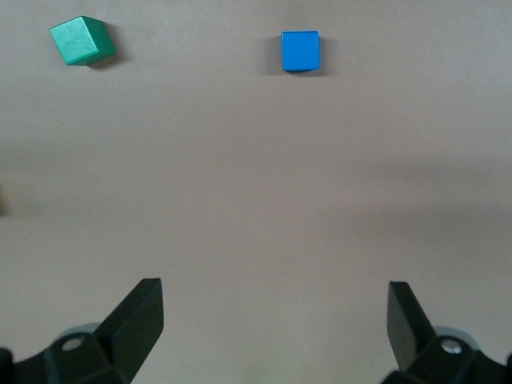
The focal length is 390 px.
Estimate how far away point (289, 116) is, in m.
0.566
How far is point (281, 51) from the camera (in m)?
0.504
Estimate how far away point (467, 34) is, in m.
0.552
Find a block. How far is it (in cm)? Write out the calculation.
Pixel: (82, 42)
Endpoints: (59, 50), (106, 30)
Span in pixels = √((106 − 59)² + (50 − 30)²) = 51 px
Physical span ≈ 6.5 cm
Distance = focal length × physical span / span in pixels = 390 × 6.5 / 51 = 49.7 cm
